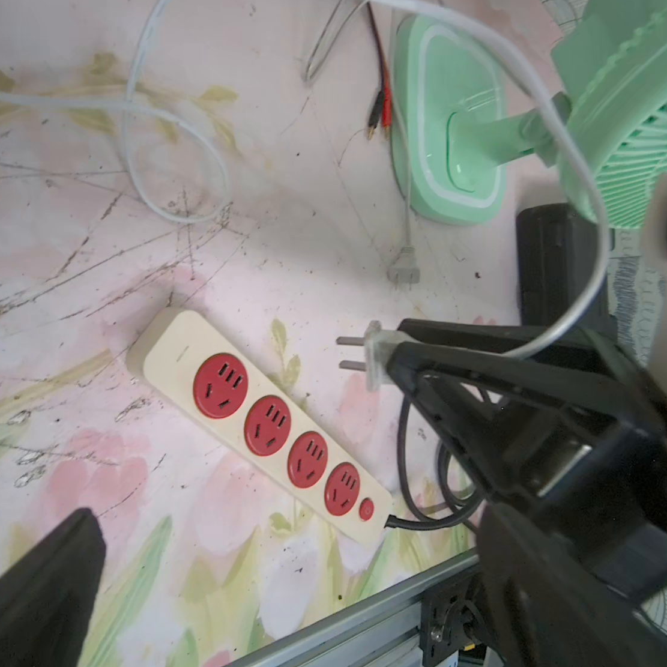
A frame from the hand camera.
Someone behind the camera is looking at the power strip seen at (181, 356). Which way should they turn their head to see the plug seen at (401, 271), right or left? Right.
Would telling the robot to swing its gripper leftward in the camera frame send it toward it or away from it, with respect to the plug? Away from it.
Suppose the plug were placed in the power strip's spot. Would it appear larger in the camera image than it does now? Yes.
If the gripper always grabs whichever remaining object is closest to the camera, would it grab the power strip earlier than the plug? Yes.
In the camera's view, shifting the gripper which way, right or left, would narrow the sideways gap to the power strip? Left.
